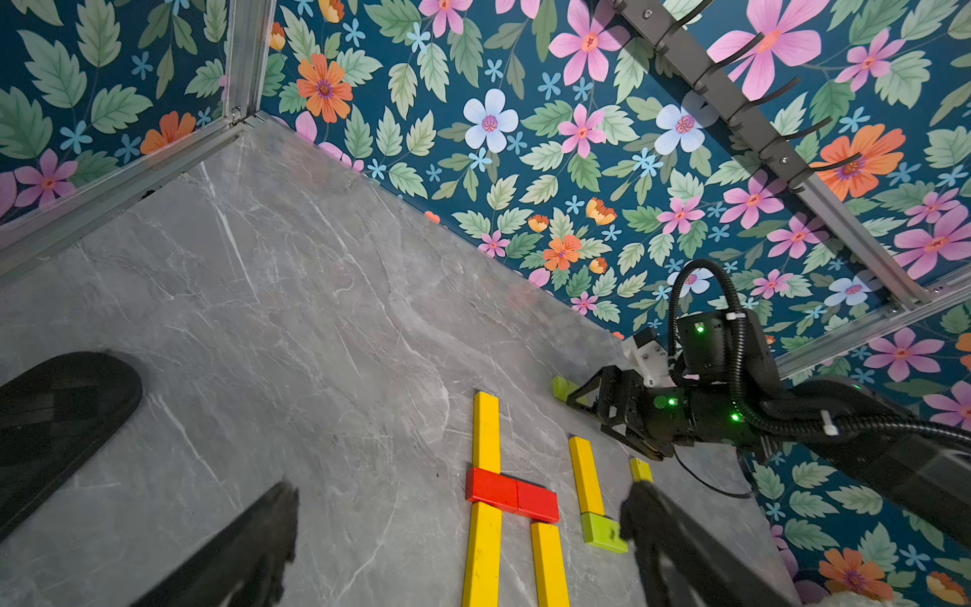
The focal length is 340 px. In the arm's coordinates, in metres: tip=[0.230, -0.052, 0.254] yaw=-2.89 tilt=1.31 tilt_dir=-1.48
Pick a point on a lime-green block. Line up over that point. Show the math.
Lime-green block: pixel (602, 529)
Spot straight below the gripper: (284, 606)
Error right in the image ≈ 0.335 m
Error up in the image ≈ 0.085 m
Image right, in the arm's axes = (cos(yaw), sin(yaw)) = (cos(-2.89), sin(-2.89)) = (-0.969, -0.249)
Image up, in the arm's axes = (-sin(yaw), cos(yaw)) = (0.249, -0.969)
Move = error right · image right + error up · image up = 0.335 · (-0.969, -0.249) + 0.085 · (0.249, -0.969) = (-0.303, -0.166) m
Goal = tip + move = (0.230, -0.052) + (-0.303, -0.166) = (-0.073, -0.218) m
Distance to move = √((-0.303)² + (-0.166)²) = 0.345 m
Lined up already (within 0.02 m)? 0.345 ≥ 0.02, so no
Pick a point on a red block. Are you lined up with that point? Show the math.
Red block: pixel (490, 487)
Spot straight below the gripper: (284, 606)
Error right in the image ≈ 0.169 m
Error up in the image ≈ 0.100 m
Image right, in the arm's axes = (cos(yaw), sin(yaw)) = (cos(-2.89), sin(-2.89)) = (-0.969, -0.249)
Image up, in the arm's axes = (-sin(yaw), cos(yaw)) = (0.249, -0.969)
Move = error right · image right + error up · image up = 0.169 · (-0.969, -0.249) + 0.100 · (0.249, -0.969) = (-0.139, -0.139) m
Goal = tip + move = (0.230, -0.052) + (-0.139, -0.139) = (0.091, -0.191) m
Distance to move = √((-0.139)² + (-0.139)²) = 0.197 m
Lined up (within 0.02 m)? 0.197 ≥ 0.02, so no
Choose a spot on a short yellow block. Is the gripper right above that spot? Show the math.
Short yellow block: pixel (487, 458)
Spot straight below the gripper: (284, 606)
Error right in the image ≈ 0.165 m
Error up in the image ≈ 0.128 m
Image right, in the arm's axes = (cos(yaw), sin(yaw)) = (cos(-2.89), sin(-2.89)) = (-0.969, -0.249)
Image up, in the arm's axes = (-sin(yaw), cos(yaw)) = (0.249, -0.969)
Move = error right · image right + error up · image up = 0.165 · (-0.969, -0.249) + 0.128 · (0.249, -0.969) = (-0.128, -0.165) m
Goal = tip + move = (0.230, -0.052) + (-0.128, -0.165) = (0.102, -0.217) m
Distance to move = √((-0.128)² + (-0.165)²) = 0.209 m
Lined up (within 0.02 m)? 0.209 ≥ 0.02, so no
